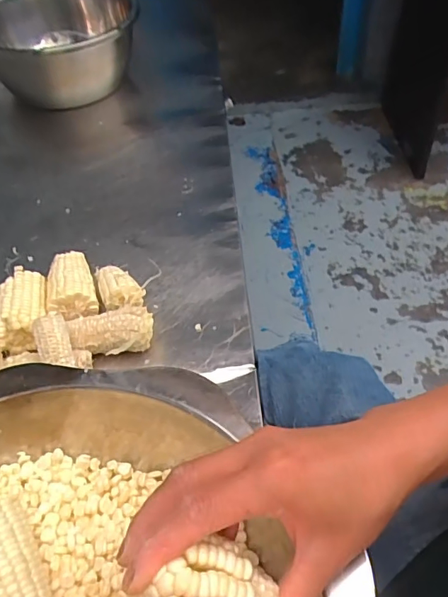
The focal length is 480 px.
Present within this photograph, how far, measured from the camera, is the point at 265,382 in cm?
47.7

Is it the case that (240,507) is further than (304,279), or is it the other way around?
(304,279)

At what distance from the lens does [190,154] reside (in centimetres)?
75.1

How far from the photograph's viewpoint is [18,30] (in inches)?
35.61

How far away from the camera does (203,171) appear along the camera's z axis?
0.712 metres

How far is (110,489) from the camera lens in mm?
382

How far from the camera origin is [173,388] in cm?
35.4

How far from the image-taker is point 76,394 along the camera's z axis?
368 millimetres

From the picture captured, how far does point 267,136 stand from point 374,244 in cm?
70.7

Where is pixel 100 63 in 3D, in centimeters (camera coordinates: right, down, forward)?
(-20.8, -39.5, 81.6)

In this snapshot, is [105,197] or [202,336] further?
[105,197]

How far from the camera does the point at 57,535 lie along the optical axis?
354 millimetres

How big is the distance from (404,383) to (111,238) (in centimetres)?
86.2

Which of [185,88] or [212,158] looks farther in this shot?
[185,88]

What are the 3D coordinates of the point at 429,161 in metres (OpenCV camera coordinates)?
(0.751, -0.498, 1.799)

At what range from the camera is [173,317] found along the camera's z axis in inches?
21.35

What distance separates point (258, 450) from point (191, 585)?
69mm

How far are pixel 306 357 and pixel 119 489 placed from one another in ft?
0.681

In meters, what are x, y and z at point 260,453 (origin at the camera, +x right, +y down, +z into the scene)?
(0.018, 0.079, 0.244)

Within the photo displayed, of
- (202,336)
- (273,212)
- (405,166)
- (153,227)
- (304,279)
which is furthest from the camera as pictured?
(405,166)

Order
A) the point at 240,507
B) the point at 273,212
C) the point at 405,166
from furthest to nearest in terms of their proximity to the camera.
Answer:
1. the point at 405,166
2. the point at 273,212
3. the point at 240,507

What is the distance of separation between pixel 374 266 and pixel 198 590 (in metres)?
1.355

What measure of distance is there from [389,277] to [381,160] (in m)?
0.604
